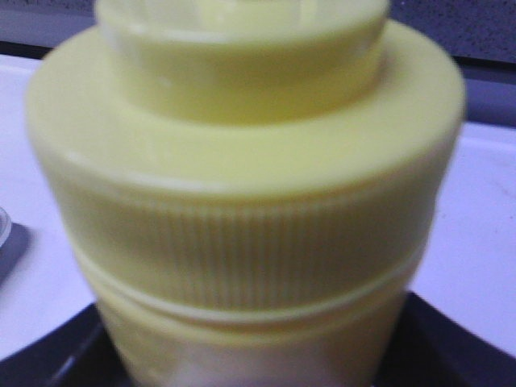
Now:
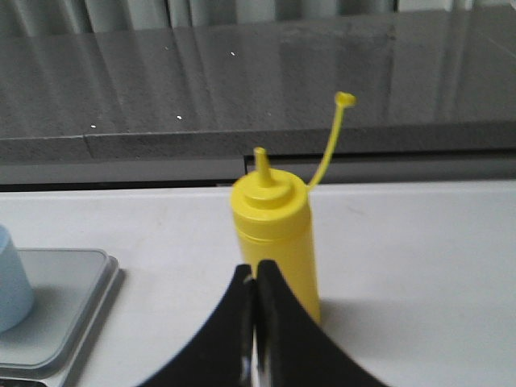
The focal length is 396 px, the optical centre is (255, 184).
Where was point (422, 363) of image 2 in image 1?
out of view
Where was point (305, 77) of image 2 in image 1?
out of view
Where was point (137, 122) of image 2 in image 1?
out of view
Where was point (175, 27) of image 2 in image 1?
out of view
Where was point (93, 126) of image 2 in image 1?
out of view
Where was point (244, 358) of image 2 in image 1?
on the gripper
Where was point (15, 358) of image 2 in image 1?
out of view
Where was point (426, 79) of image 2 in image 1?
out of view
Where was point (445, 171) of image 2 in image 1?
out of view
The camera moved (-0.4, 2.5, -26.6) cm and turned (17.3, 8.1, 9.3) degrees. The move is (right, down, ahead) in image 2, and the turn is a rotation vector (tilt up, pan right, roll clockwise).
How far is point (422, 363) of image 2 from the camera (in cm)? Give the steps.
Match in image 1: out of view, so can't triangulate
Estimated depth ≈ 35.2 cm
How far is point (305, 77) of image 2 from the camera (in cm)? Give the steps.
Match in image 1: out of view, so can't triangulate
Estimated depth ≈ 68.6 cm
